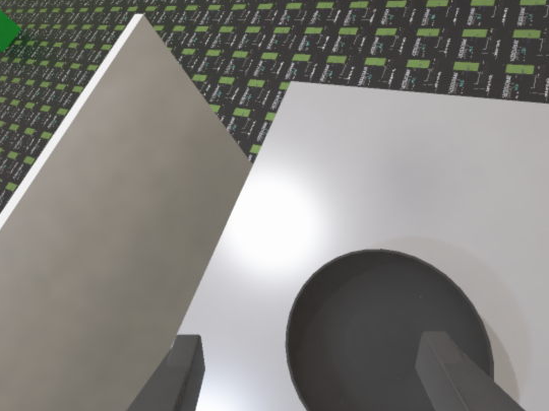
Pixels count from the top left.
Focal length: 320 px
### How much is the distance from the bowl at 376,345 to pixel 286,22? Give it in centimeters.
166

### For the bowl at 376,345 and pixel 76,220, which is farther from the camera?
pixel 76,220

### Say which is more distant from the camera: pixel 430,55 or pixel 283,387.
pixel 430,55

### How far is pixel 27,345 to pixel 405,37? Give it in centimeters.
157

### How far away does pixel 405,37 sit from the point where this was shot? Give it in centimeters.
135

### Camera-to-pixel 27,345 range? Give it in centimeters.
53

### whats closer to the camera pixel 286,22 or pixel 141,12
pixel 286,22

